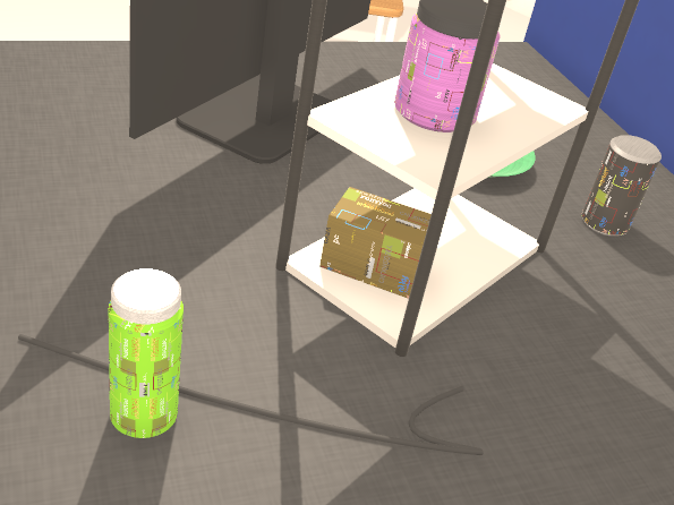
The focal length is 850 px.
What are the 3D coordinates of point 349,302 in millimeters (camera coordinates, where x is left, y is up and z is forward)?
(-14, -55, 926)

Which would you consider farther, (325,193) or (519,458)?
(325,193)

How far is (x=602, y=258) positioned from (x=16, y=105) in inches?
31.99

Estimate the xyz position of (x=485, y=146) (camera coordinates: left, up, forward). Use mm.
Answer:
(-150, 107, 855)

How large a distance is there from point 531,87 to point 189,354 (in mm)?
495

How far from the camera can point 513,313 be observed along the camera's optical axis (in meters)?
0.973

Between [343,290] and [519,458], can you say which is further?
[343,290]

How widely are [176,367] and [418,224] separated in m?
0.337

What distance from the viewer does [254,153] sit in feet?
3.749

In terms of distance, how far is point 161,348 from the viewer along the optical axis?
2.255 ft

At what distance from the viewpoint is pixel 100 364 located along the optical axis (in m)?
0.809

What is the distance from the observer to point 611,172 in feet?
3.559

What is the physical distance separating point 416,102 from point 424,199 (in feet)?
0.915

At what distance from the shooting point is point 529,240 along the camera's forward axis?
107.5 cm

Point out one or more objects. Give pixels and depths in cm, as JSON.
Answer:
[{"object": "jar", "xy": [144, 352], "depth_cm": 68.4}, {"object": "can", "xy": [621, 185], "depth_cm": 108.2}, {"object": "box", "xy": [375, 241], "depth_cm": 92.0}]

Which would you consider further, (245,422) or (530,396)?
(530,396)

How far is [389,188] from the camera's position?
1.143 metres

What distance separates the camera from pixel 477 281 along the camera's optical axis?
0.992 meters
